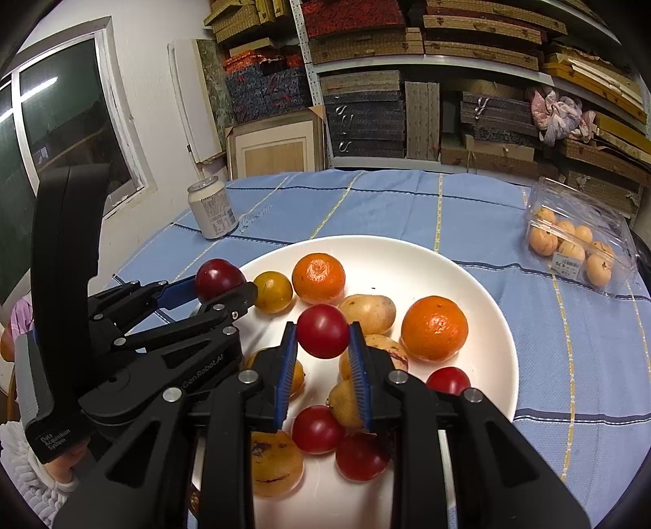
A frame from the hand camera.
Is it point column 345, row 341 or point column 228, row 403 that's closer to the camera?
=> point column 228, row 403
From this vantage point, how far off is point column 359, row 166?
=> 1.212 m
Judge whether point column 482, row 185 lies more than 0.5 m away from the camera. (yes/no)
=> no
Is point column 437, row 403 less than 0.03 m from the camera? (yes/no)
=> no
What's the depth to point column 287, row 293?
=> 0.213 m
